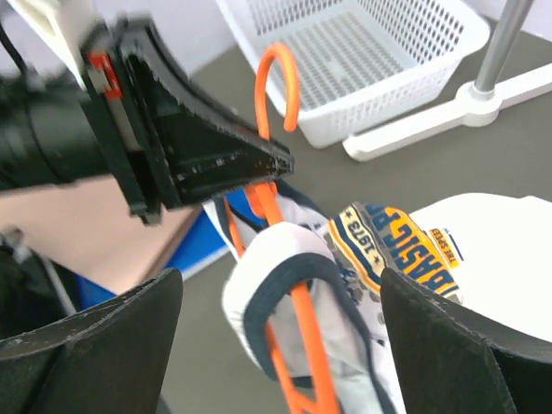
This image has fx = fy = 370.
[request] In gripper-forward terms, how far away is the grey post at pixel column 512, row 18 from the tips? Answer in a sentence.
[reply] Looking down the gripper's axis, the fingertips are behind the grey post at pixel column 512, row 18 by 31.3 cm.
[request] Quick one: lateral offset from the jaws to the grey post at pixel column 512, row 18? Answer in a sentence.
[reply] In the left-right direction, the grey post at pixel column 512, row 18 is displaced from the claw by 22.9 cm right.
